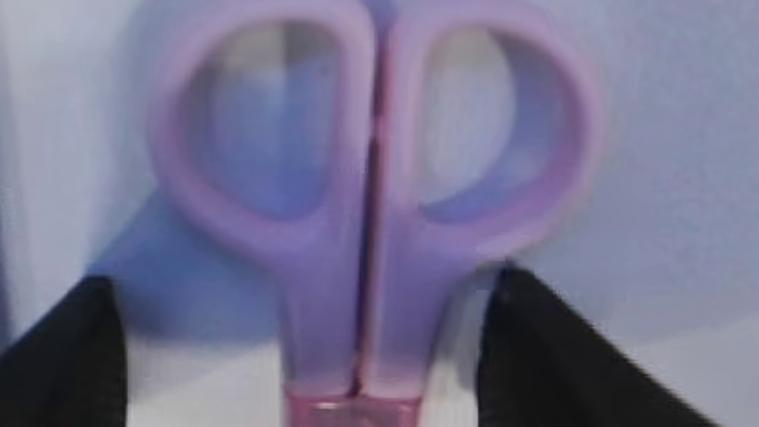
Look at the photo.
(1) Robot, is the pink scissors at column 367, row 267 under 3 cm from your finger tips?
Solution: yep
